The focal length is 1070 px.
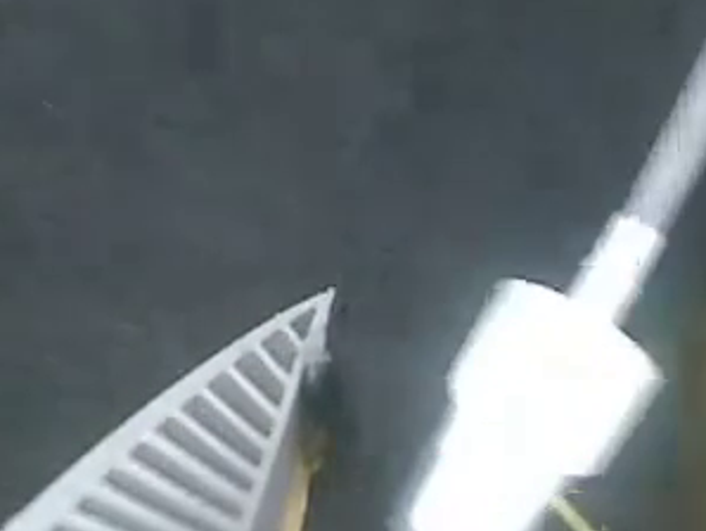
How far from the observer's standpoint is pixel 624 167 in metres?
0.15

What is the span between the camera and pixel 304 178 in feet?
0.53

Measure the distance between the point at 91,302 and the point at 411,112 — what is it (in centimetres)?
5.9

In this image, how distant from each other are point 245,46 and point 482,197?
0.135ft

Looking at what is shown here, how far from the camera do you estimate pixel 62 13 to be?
16.1 centimetres

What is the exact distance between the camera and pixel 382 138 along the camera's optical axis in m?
0.16

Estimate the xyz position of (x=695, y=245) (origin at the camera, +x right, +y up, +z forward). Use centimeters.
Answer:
(5.0, 0.3, 15.5)

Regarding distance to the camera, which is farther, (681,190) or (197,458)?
(681,190)

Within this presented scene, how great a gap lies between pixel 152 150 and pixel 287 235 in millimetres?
24

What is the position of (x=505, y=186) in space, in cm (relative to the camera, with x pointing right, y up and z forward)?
(2.2, 1.2, 15.7)

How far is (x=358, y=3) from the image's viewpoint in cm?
15.2

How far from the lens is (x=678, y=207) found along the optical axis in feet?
0.50

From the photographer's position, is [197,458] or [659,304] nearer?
[197,458]

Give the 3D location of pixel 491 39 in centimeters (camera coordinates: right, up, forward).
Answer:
(2.0, 3.2, 15.0)

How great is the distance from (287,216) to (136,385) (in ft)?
0.12

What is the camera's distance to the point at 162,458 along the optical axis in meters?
0.10

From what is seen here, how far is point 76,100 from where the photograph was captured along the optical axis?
16.5cm

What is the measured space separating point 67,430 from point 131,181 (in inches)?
1.71

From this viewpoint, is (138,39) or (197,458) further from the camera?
(138,39)

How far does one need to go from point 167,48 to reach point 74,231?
0.03 meters

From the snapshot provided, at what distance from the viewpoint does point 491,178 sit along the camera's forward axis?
157 millimetres
